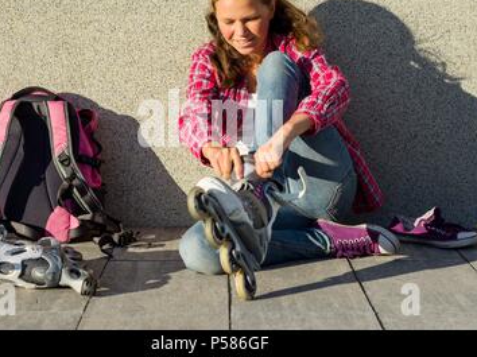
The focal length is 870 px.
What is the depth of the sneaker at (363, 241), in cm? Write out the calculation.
Edges: (321, 232), (398, 239)
True size across the view: about 28.6 cm
Apparent size = sqrt((398 - 321)^2 + (239 - 232)^2) = 77 px
Distance from the camera = focal length * true size / apparent size = 870 * 28.6 / 77 = 323.1 cm
